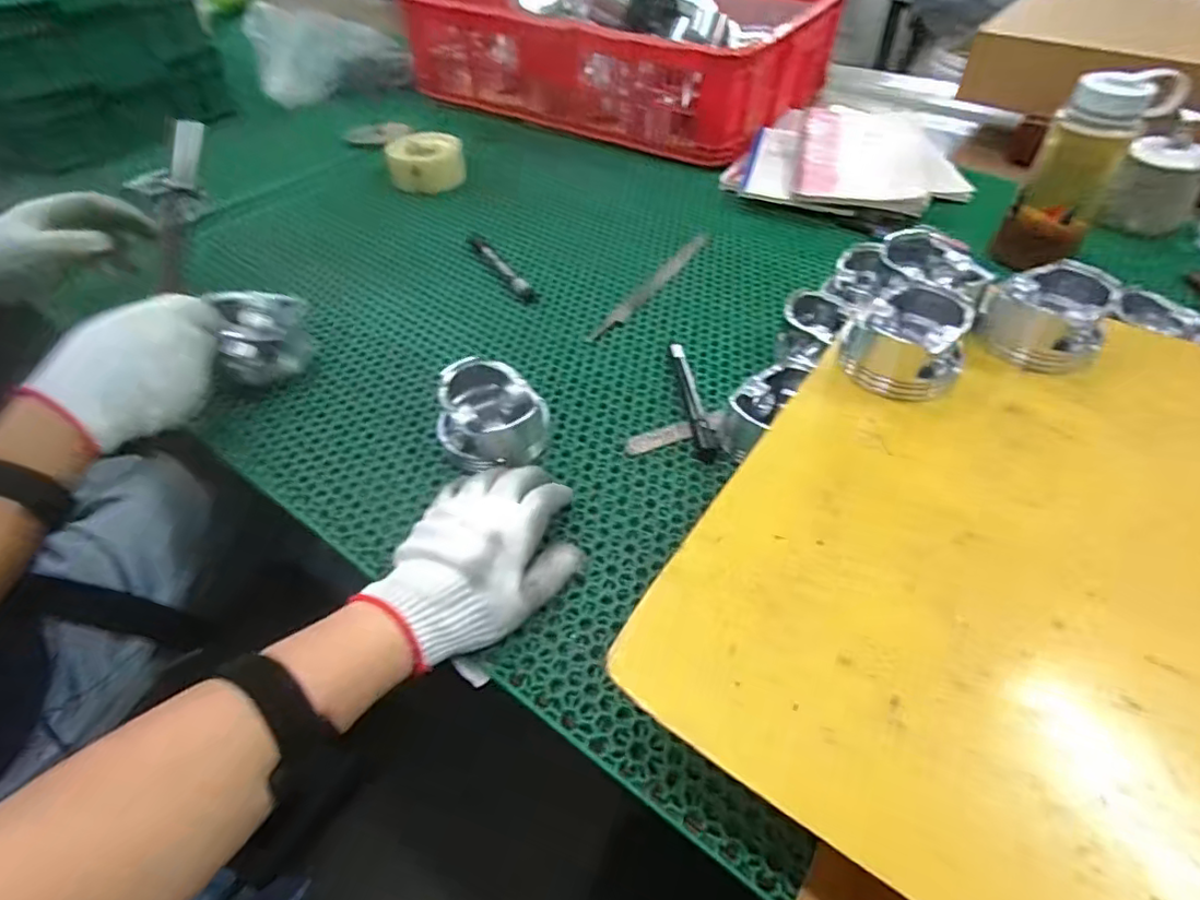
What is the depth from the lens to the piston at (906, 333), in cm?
47.6
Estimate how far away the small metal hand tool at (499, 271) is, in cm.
68.1
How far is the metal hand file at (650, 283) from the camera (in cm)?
67.5
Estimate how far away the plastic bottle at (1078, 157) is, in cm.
62.6
